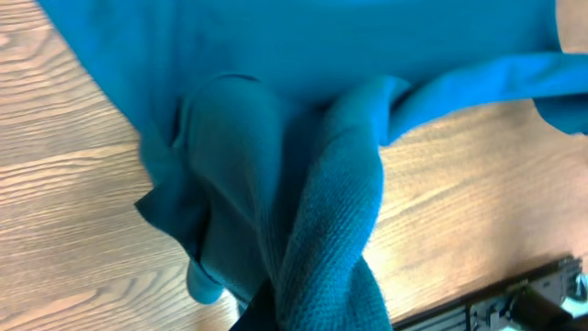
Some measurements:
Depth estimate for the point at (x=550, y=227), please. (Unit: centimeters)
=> 52.2 cm
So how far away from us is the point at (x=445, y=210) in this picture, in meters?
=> 0.457 m
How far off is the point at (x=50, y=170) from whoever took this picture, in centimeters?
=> 31.5 cm
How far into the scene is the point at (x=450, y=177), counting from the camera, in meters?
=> 0.447 m
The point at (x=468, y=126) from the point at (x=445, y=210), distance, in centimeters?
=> 13.0 cm
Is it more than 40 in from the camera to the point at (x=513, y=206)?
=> No
